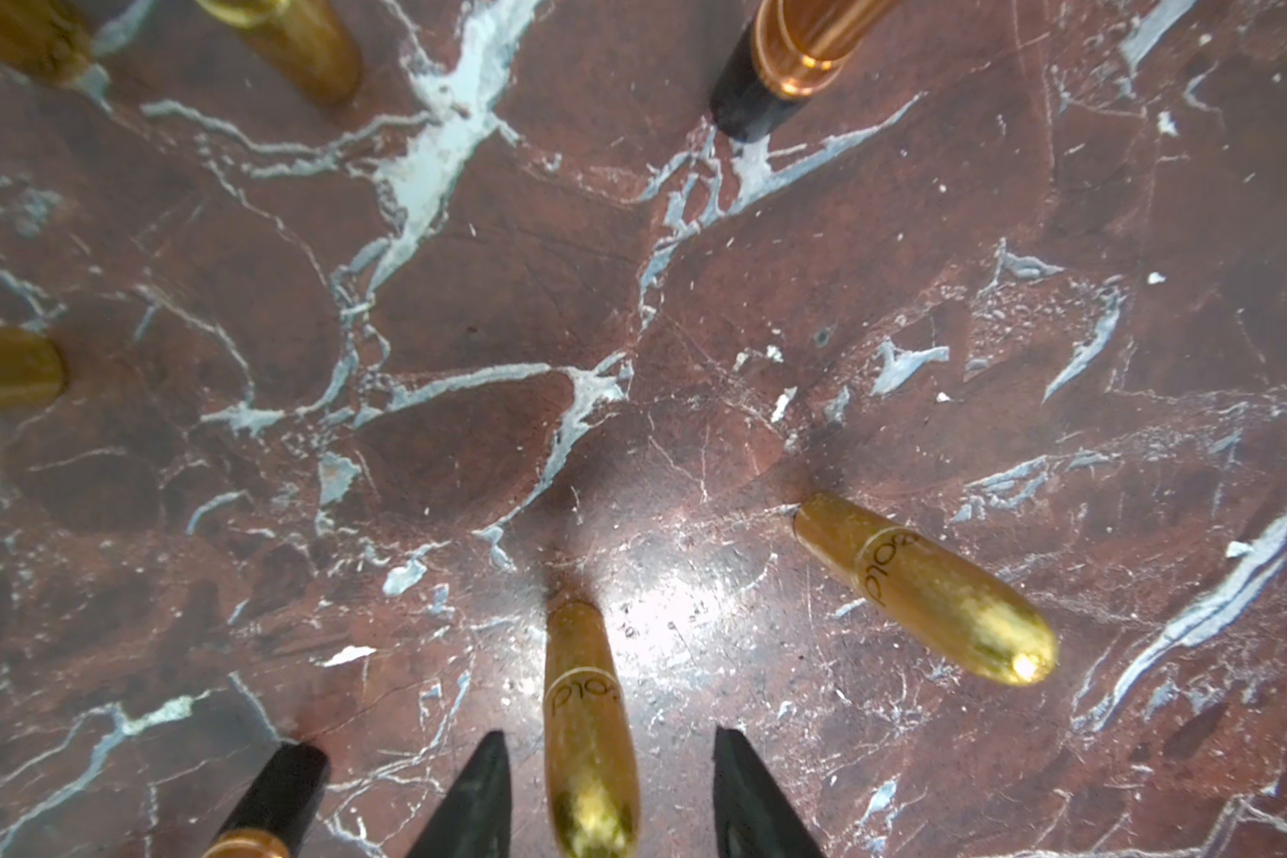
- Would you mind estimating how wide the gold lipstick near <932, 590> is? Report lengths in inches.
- ~0.7 in.
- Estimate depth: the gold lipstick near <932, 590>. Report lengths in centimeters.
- ~10.6 cm.
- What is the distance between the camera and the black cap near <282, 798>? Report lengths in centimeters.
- ~13.6 cm.
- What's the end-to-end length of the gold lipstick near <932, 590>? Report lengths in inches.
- ~2.8 in.
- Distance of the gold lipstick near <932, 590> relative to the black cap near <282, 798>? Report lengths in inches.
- ~6.5 in.
